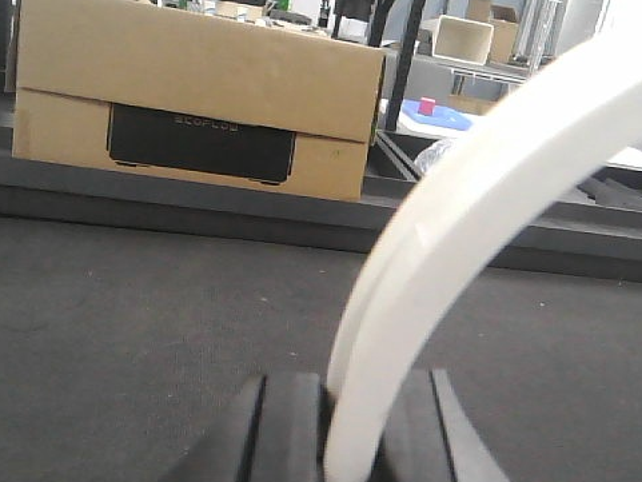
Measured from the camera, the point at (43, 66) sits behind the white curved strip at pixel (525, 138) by 723 mm.
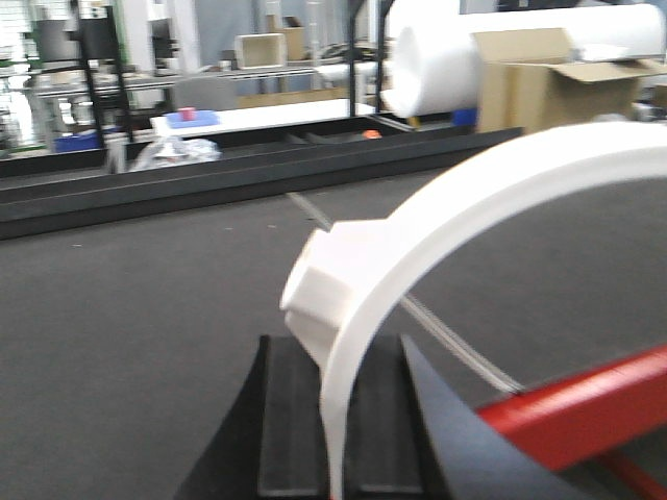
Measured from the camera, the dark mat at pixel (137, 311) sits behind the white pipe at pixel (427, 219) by 722 mm.
